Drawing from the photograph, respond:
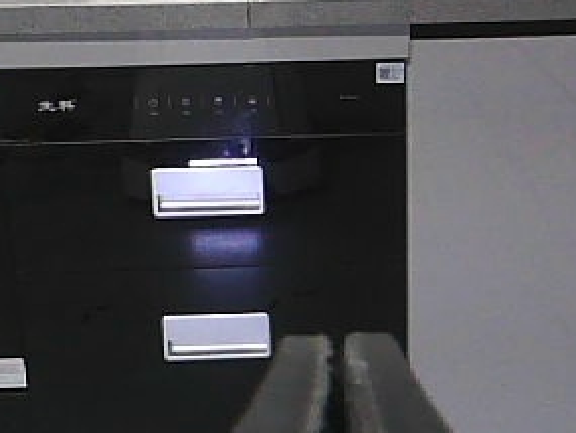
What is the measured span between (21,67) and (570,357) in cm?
92.7

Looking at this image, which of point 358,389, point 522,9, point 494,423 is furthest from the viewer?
point 494,423

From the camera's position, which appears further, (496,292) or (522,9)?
(496,292)

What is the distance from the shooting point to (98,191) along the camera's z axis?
1.48 metres

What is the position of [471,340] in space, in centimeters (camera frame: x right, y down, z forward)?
(28.4, 19.2, 155.0)

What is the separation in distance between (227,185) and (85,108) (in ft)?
0.75

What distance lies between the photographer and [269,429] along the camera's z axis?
3.67 inches

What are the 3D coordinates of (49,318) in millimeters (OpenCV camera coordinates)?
(-359, 154, 1555)

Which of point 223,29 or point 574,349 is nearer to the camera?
point 223,29

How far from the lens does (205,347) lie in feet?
5.15

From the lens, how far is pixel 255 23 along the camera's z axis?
1.37 m

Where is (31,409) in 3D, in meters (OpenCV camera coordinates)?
(-0.398, 0.300, 1.615)

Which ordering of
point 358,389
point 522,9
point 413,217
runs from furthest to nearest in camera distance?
point 413,217 → point 522,9 → point 358,389

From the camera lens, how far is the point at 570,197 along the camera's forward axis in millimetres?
1456

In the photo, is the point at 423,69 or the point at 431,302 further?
the point at 431,302

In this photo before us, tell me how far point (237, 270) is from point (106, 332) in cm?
22.7

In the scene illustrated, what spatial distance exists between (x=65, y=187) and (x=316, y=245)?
375 millimetres

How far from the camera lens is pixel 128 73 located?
141.1 centimetres

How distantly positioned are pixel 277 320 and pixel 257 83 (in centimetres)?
37.4

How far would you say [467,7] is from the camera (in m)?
1.35

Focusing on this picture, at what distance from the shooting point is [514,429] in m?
1.61

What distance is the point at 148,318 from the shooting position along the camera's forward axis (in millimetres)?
1552

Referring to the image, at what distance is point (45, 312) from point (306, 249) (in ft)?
1.33
